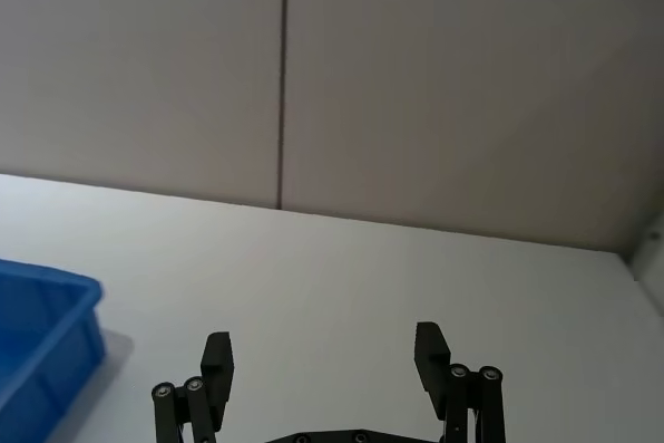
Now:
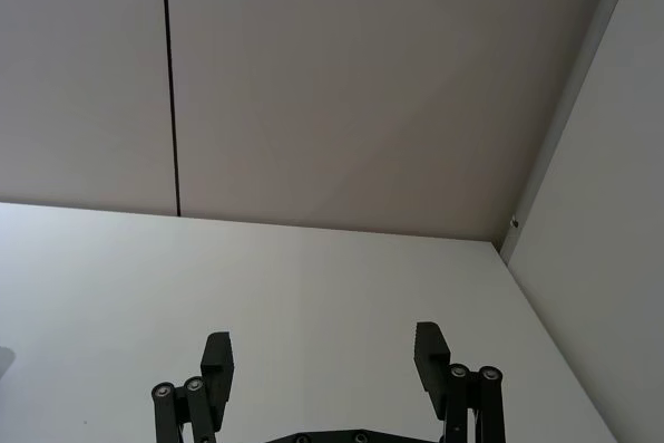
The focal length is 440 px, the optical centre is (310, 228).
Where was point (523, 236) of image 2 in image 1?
[663, 250]
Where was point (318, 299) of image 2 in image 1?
[426, 307]
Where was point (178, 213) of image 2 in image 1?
[278, 206]
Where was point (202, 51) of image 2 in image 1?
[315, 42]
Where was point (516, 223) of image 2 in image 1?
[655, 235]
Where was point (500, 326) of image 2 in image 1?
[635, 353]
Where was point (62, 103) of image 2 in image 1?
[174, 94]
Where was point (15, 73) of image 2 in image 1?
[133, 65]
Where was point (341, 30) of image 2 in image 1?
[469, 17]
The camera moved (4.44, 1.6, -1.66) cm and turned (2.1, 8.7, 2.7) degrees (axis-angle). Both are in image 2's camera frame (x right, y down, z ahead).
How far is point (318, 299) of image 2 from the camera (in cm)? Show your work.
Match in image 1: (426, 307)
Lens distortion: small
Without the rotation = (426, 307) rotated by (-2.1, -8.7, -2.7) degrees = (361, 317)
Disparity in x = 361 - 318 = 43 px
Pixels from centre = 361 - 310 = 51 px
Depth = (focal length * move right - pixels from centre * move ahead) / disparity = (440 * 4.44 - 51 * (-1.66)) / 43 = (1953.6 - (-84.66)) / 43 = 2038.26 / 43 = 47.4 cm
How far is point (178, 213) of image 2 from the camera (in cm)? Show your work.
Match in image 1: (278, 206)
Lens distortion: small
Without the rotation = (278, 206) rotated by (-2.1, -8.7, -2.7) degrees = (209, 225)
Disparity in x = 209 - 178 = 31 px
Pixels from centre = 209 - 310 = -101 px
Depth = (focal length * move right - pixels from centre * move ahead) / disparity = (440 * 4.44 - (-101) * (-1.66)) / 31 = (1953.6 - 167.66) / 31 = 1785.94 / 31 = 57.6 cm
